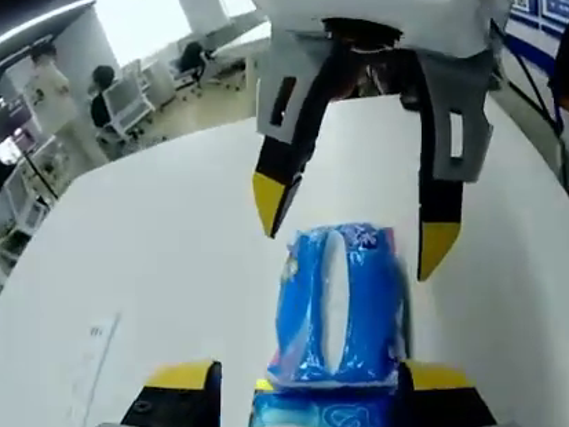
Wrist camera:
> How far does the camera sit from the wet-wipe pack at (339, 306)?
183 mm
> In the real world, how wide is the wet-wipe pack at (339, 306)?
86 mm
